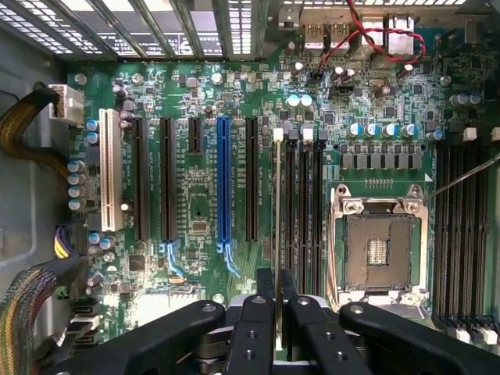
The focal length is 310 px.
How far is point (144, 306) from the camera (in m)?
0.23
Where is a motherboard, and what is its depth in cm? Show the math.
Pixel: (217, 172)
Endpoints: (70, 197), (437, 173)
Apparent span = √((437 − 70)² + (197 − 173)²) = 368 px
Real span ≈ 27.1 cm
Depth = focal length × real span ÷ apparent span = 310 × 27.1 ÷ 368 = 22.8 cm
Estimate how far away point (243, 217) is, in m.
0.23
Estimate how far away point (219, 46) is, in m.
0.20
